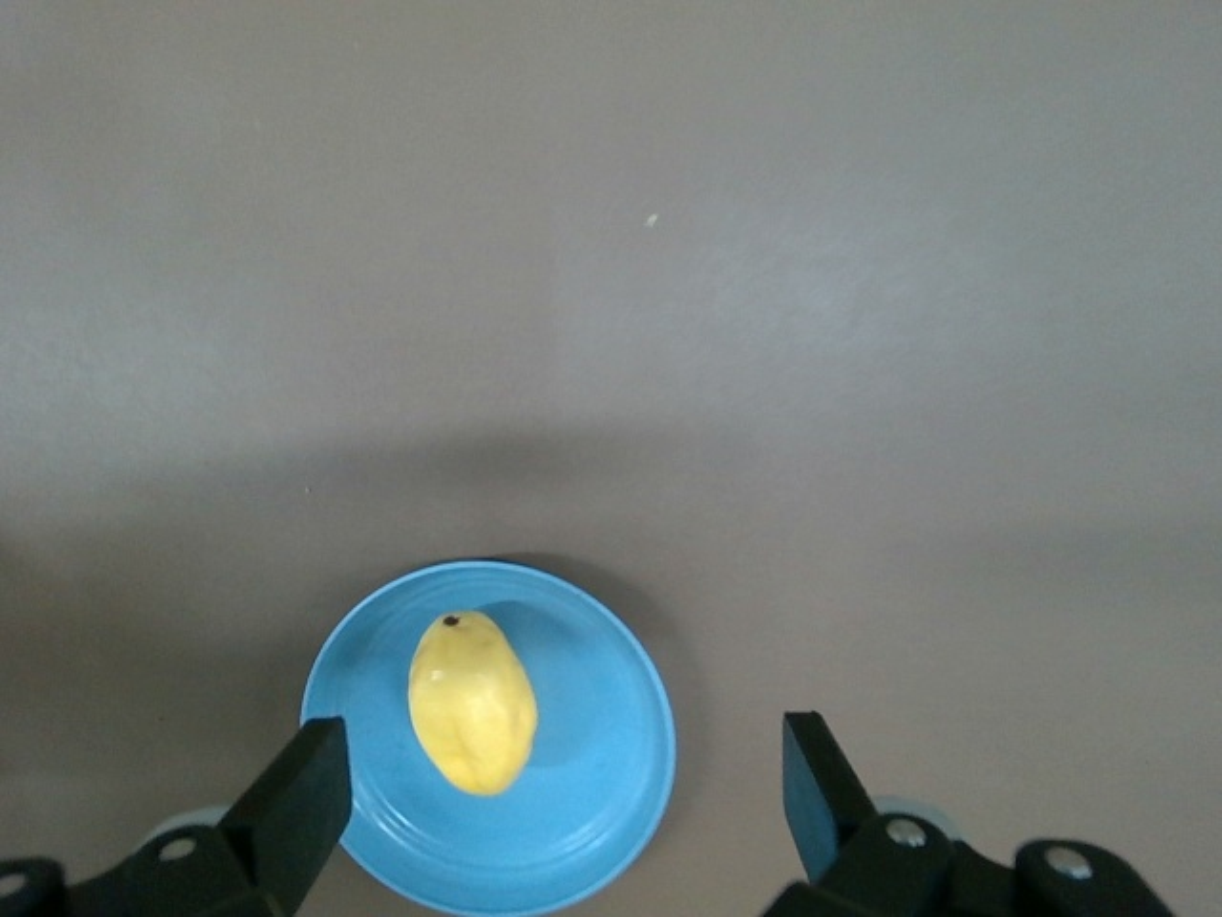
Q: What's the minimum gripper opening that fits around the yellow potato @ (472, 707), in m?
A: The physical width of the yellow potato @ (472, 707) comes out to 0.060 m.
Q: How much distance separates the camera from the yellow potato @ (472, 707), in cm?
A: The camera sees the yellow potato @ (472, 707) at a depth of 35.2 cm.
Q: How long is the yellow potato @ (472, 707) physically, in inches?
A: The overall length of the yellow potato @ (472, 707) works out to 3.5 in.
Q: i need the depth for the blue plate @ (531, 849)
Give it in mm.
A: The camera is separated from the blue plate @ (531, 849) by 411 mm.
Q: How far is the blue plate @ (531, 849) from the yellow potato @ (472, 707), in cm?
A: Measured point to point, the blue plate @ (531, 849) and the yellow potato @ (472, 707) are 11.7 cm apart.
